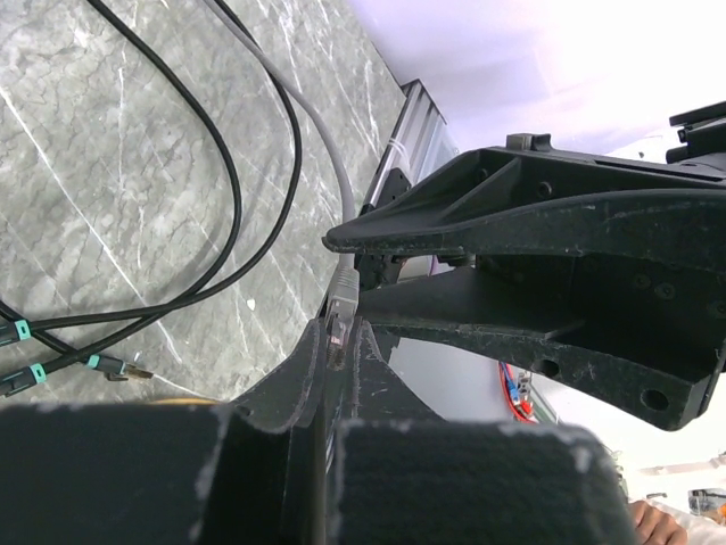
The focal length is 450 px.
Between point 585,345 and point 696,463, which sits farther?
point 696,463

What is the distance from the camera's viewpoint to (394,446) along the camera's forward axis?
0.106ft

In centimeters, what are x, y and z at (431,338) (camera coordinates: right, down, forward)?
(2.5, 2.4, 16.1)

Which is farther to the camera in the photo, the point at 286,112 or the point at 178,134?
the point at 286,112

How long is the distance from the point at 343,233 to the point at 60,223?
0.23 meters

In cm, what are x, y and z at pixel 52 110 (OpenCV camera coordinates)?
(-20.6, -10.7, 29.2)

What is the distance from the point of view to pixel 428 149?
2.264 feet

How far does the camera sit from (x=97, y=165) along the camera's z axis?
0.31 m

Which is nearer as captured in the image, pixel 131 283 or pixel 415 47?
pixel 131 283

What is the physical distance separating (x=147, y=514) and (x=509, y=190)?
0.523 feet

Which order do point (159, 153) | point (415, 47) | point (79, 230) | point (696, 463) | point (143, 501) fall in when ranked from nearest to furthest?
1. point (143, 501)
2. point (79, 230)
3. point (159, 153)
4. point (415, 47)
5. point (696, 463)

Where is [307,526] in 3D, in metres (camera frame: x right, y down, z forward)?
(-0.009, 0.042, 0.073)

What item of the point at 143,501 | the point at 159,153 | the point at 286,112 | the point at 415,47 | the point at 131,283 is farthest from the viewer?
the point at 415,47

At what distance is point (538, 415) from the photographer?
0.86 meters

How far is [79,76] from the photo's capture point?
1.010ft

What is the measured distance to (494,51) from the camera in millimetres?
632

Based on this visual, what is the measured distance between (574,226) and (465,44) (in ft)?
1.97

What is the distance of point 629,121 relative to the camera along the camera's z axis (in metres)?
0.66

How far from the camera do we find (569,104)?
66.6 centimetres

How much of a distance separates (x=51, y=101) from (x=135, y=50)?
0.276 feet

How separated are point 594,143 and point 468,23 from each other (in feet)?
0.92

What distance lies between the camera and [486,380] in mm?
740

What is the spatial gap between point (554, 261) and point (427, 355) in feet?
1.49
